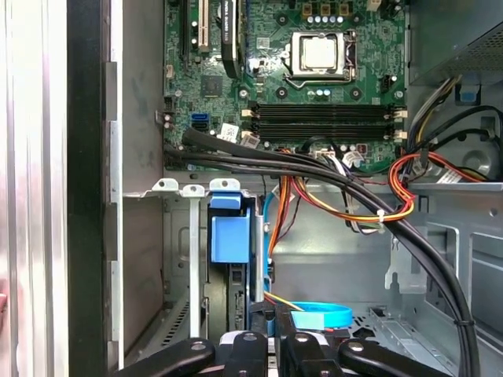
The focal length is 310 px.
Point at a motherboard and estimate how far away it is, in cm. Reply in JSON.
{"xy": [271, 75], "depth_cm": 31.6}
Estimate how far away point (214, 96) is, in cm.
31.6
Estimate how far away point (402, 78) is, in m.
0.315
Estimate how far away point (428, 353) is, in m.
0.252
